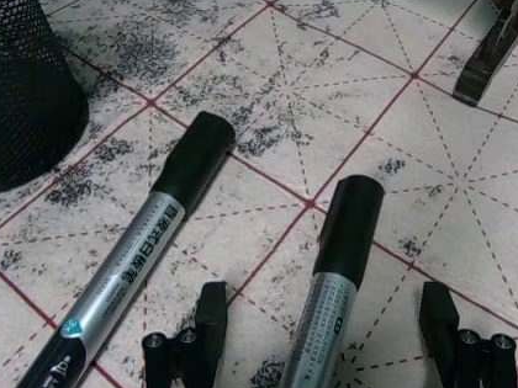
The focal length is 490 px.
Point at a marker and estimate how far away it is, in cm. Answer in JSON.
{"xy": [194, 163], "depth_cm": 20.9}
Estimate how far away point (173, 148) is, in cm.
23.2
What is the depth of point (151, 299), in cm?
18.7
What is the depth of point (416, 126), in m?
0.24
